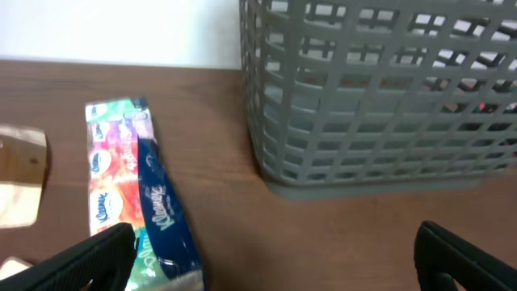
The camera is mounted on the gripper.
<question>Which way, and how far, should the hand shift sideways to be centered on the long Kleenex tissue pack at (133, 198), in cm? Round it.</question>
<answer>It comes to 11 centimetres to the left.</answer>
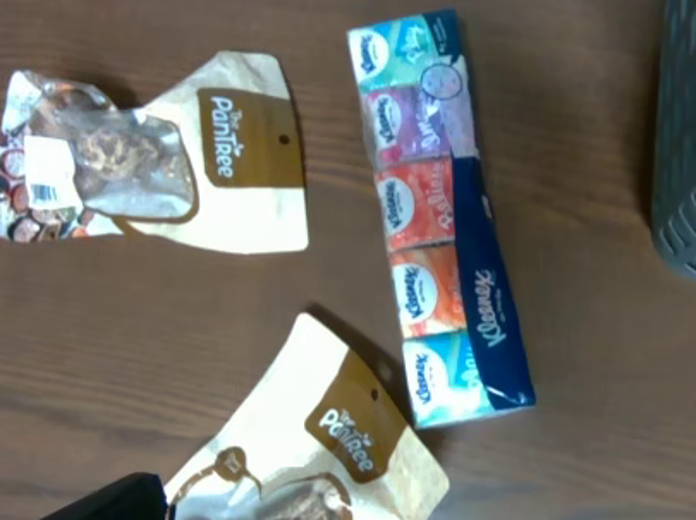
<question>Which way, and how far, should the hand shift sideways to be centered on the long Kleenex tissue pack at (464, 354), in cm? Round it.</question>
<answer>It comes to 2 centimetres to the right.</answer>
